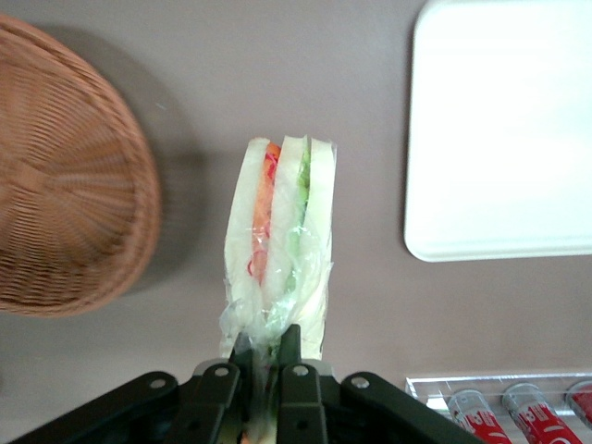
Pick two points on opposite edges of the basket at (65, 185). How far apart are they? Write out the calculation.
Real span ≈ 25.2 cm
Edges: (80, 57), (80, 312)
Apparent span = 312 - 57 = 255 px
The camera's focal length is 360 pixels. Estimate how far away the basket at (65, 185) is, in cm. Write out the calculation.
Depth = focal length · real span / apparent span = 360 · 25.2 / 255 = 35.6 cm
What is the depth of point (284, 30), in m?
0.335
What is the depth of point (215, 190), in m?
0.391
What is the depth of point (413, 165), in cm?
37.5
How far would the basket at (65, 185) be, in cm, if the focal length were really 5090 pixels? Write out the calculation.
Depth = focal length · real span / apparent span = 5090 · 25.2 / 255 = 503.0 cm
